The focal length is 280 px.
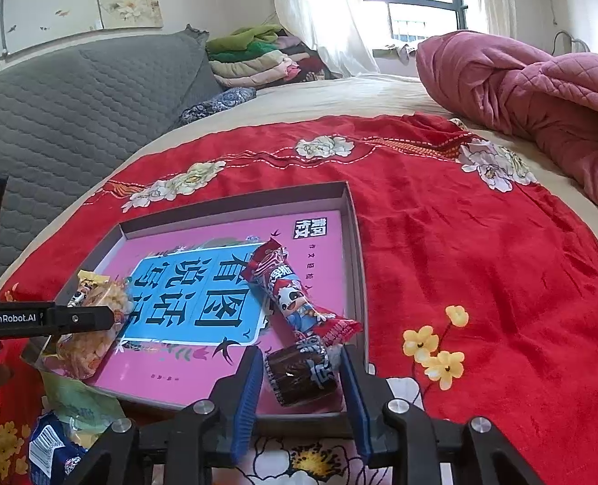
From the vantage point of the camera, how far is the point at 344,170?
354 millimetres

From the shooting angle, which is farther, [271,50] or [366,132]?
[271,50]

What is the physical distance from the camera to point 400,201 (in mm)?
268

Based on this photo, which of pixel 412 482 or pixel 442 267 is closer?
pixel 412 482

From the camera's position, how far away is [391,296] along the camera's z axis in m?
0.180

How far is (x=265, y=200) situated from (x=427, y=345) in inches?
8.37

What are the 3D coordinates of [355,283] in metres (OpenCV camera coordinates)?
(0.037, 0.027, 0.183)

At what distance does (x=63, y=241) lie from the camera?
385mm

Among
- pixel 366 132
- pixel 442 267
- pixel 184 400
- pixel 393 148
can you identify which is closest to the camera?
pixel 184 400

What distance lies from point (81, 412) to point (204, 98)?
165.7 centimetres

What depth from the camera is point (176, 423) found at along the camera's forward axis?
5.9 cm

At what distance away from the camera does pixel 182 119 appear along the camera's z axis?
1.118m

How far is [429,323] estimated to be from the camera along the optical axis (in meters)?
0.155

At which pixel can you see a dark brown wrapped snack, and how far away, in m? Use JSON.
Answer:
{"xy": [301, 375], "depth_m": 0.112}

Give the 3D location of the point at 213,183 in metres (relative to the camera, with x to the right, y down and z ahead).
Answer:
(-0.125, -0.089, 0.395)

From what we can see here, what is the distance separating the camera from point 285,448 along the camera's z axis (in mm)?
112

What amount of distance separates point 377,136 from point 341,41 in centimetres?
227.3

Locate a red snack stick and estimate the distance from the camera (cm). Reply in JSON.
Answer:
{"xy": [293, 294], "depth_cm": 16.3}

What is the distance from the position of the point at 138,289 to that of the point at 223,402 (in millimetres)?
213
